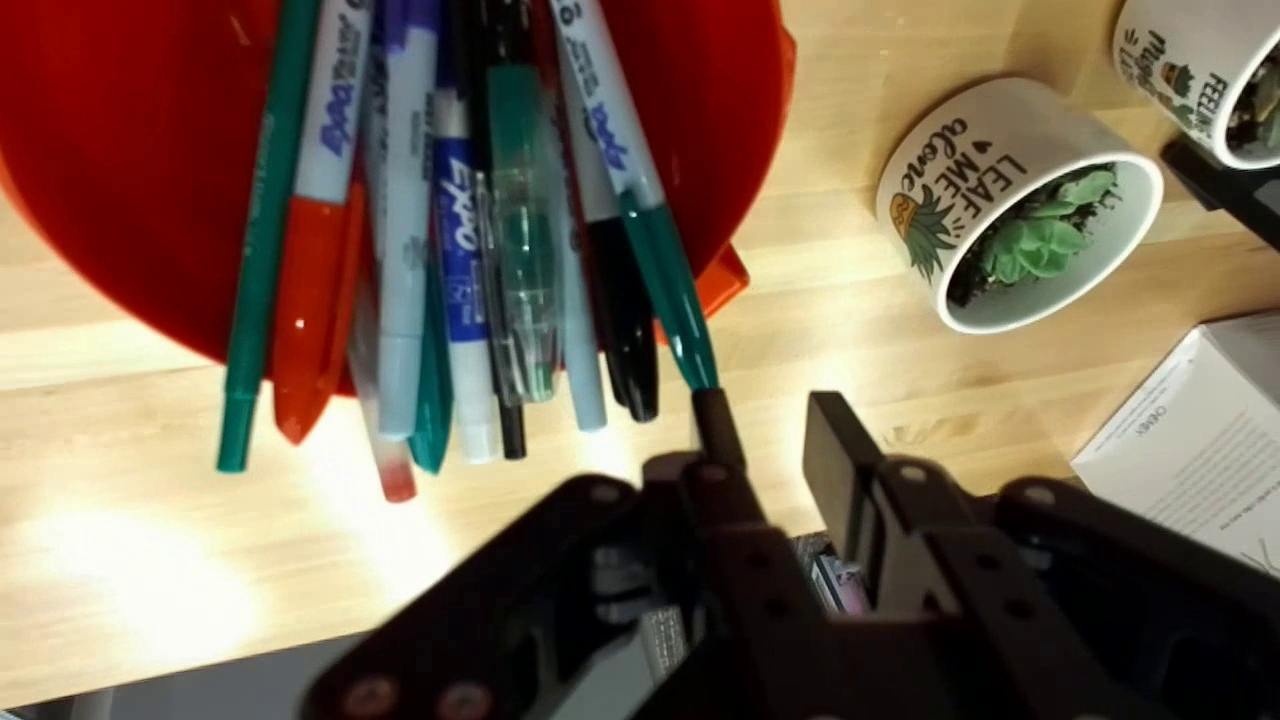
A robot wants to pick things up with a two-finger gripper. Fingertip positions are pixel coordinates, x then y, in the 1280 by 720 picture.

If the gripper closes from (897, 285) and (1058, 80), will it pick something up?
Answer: Yes

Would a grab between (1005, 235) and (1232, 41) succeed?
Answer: No

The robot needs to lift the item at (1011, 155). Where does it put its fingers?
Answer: [[896, 277], [1109, 105]]

